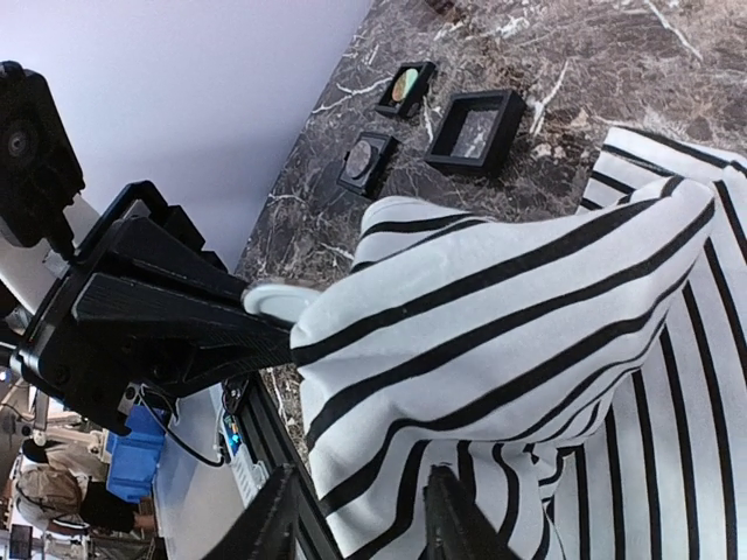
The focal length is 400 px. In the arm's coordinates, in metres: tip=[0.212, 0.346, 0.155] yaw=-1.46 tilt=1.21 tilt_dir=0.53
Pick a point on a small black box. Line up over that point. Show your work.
Small black box: at (465, 134)
Spot straight below the gripper: (563, 478)
Offset right in the image: about -0.009 m
Offset up in the image: about 0.268 m
Image right, in the arm's axes = (cos(yaw), sin(yaw)) = (cos(-1.46), sin(-1.46)) = (0.111, -0.994)
Image up, in the arm's axes = (-sin(yaw), cos(yaw)) = (0.994, 0.111)
Move = offset right * image right + offset up * image up = -0.009 * (0.111, -0.994) + 0.268 * (0.994, 0.111) = (0.265, 0.039) m
Target = tip + move = (0.212, 0.346) + (0.265, 0.039) = (0.477, 0.385) m
Distance to move = sqrt(0.265^2 + 0.039^2) = 0.268 m
Lined up to begin with (within 0.02 m)? 0.268 >= 0.02, so no
